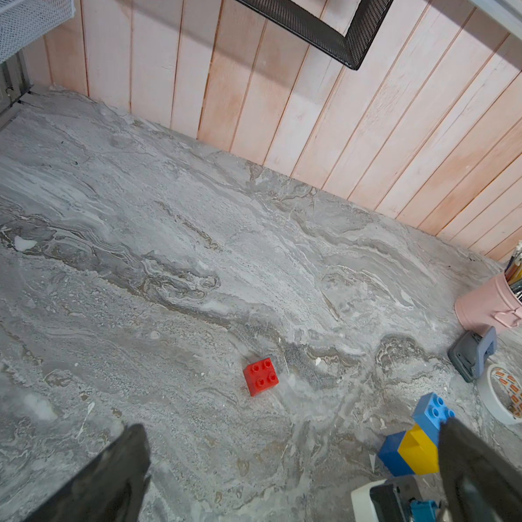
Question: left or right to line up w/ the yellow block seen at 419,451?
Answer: Hmm, right.

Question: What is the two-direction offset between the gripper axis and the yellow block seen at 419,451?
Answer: You'd move 139 mm right and 229 mm down.

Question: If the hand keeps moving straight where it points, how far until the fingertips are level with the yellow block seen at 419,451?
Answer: 139 mm or so.

